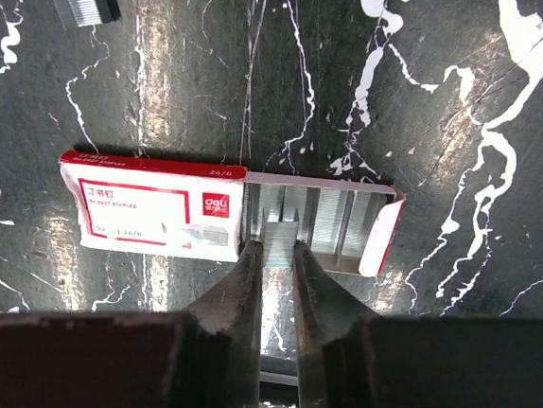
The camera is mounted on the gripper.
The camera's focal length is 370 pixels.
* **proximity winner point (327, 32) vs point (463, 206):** point (327, 32)
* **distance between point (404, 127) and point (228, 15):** 69 mm
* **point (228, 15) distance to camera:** 115 mm
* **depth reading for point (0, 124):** 141 mm
